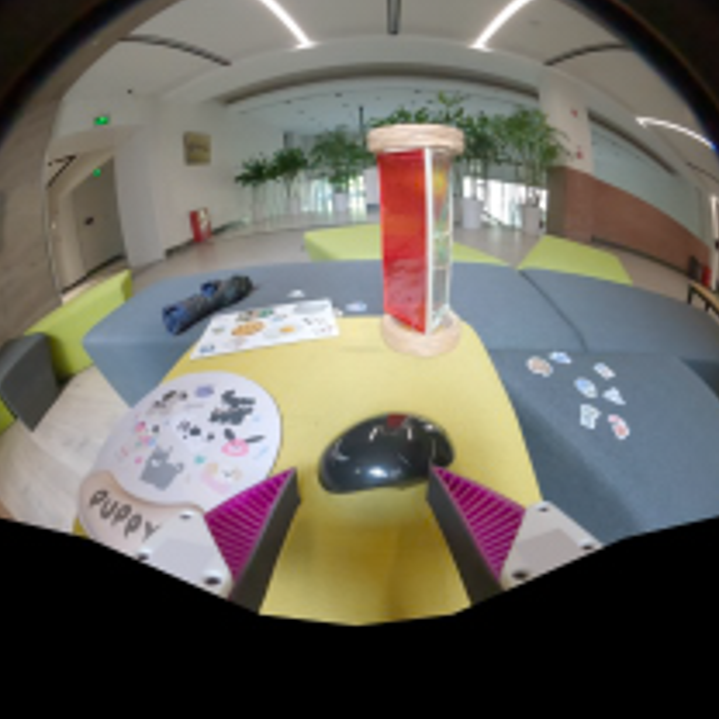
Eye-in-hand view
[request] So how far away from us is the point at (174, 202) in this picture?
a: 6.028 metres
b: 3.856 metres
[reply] b
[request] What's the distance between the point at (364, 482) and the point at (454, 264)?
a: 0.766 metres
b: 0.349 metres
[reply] a
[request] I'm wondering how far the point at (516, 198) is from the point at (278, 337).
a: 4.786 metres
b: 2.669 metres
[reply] a
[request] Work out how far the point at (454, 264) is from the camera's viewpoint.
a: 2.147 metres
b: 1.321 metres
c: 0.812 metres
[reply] c
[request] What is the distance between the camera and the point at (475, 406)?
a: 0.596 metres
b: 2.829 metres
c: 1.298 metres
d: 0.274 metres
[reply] d
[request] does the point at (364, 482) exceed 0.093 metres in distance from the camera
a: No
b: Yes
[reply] b
